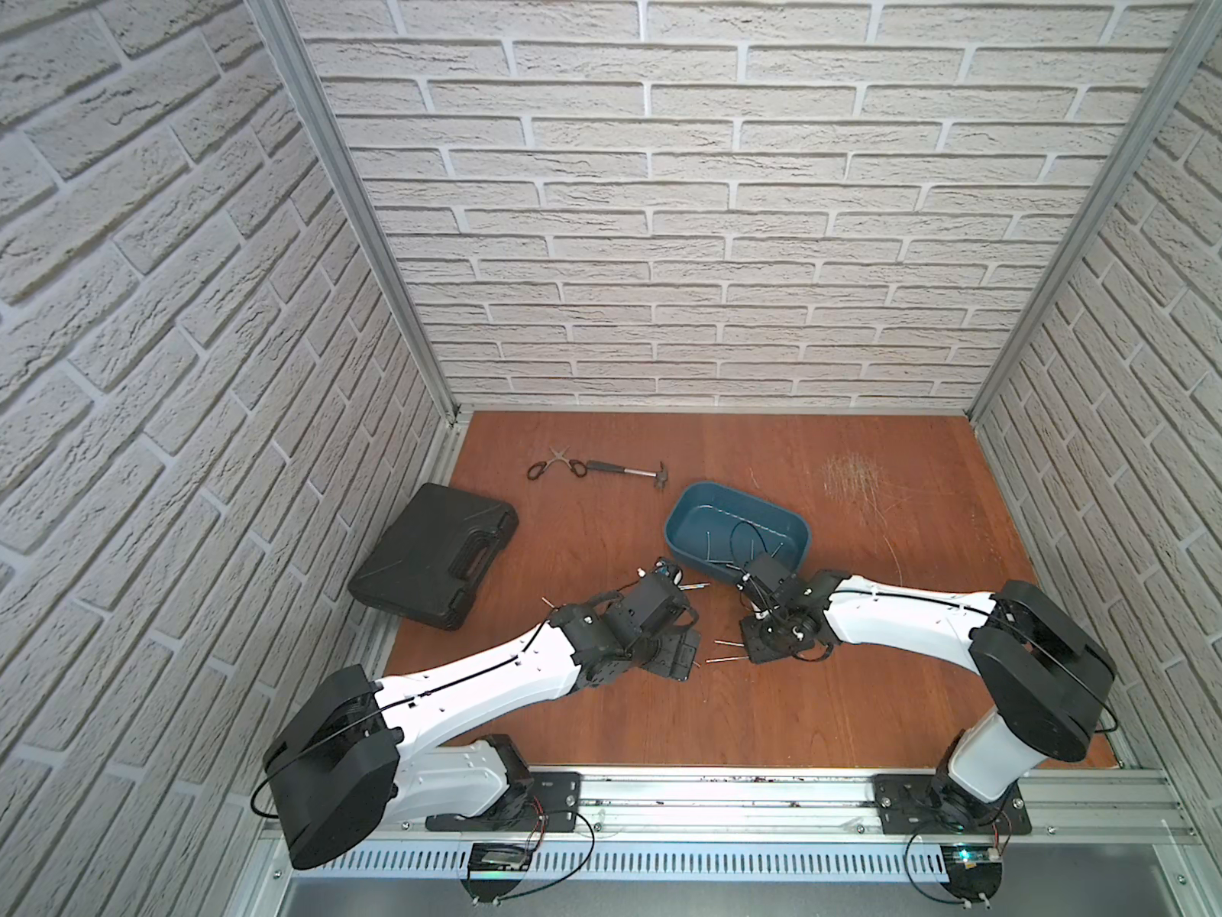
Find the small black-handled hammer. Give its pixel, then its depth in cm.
(661, 477), 110.0 cm
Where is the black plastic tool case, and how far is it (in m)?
(426, 570), 0.915 m
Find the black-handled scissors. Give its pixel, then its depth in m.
(535, 470), 1.122 m
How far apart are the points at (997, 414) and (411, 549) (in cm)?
120.9
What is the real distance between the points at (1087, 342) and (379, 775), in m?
1.135
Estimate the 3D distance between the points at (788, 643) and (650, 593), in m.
0.232
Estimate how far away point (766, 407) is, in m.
1.268
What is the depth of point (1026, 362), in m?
1.107
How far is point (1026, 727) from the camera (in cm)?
47.7
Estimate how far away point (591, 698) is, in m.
0.846
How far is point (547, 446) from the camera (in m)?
1.160
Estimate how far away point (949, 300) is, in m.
1.057
